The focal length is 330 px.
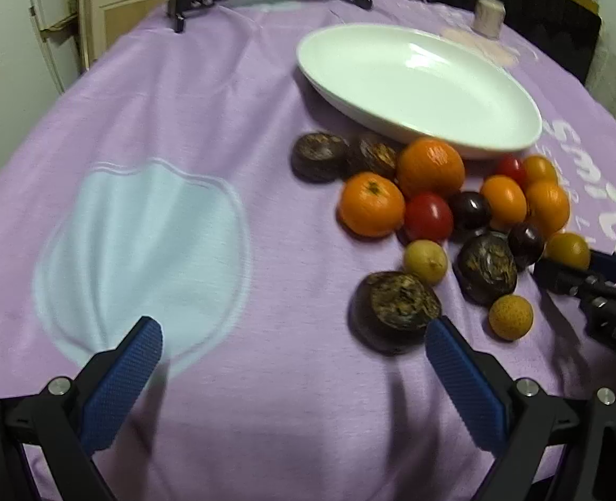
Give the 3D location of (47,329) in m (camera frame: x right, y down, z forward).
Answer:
(-0.142, 0.047, 0.133)

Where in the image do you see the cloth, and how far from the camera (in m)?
[213, 100], 0.265 m

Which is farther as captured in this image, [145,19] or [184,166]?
[145,19]

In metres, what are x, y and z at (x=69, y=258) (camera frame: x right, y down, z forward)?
(-0.144, 0.008, 0.158)

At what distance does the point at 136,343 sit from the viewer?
3.62 inches

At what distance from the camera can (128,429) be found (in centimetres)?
11.3

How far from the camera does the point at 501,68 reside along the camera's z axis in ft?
1.284

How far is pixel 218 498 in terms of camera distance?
10.2 cm

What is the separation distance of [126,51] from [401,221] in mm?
448

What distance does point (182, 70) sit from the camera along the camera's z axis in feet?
1.004

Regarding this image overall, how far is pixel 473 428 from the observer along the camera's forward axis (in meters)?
0.073

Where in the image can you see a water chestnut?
(395,310)

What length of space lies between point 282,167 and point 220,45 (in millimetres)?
273

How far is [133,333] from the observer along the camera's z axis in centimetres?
9.5

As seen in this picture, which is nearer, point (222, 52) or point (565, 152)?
point (565, 152)

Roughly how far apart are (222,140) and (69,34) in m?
1.464

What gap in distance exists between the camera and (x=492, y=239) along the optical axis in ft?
0.550

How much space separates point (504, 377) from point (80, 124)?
36.2 centimetres

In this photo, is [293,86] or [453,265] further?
[293,86]
